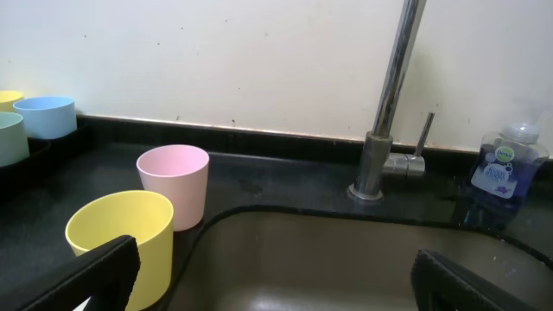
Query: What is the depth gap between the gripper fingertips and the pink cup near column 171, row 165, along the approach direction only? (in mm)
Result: 231 millimetres
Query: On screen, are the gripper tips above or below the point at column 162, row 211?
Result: below
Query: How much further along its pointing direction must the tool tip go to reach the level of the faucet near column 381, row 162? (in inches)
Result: 10.8 inches
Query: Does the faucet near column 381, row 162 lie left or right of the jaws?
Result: right
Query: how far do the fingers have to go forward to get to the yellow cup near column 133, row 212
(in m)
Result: 0.135 metres
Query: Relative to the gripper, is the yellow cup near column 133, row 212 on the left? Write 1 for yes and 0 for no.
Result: 1
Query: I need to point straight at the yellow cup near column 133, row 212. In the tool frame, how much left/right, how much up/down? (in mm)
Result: left 135 millimetres and down 93 millimetres
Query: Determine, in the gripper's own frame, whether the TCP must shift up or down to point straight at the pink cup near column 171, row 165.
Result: down
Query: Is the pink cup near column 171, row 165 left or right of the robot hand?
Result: left
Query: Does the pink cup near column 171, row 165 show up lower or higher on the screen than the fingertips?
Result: higher
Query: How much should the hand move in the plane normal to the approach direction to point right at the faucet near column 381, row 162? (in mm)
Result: right 141 millimetres and down 114 millimetres
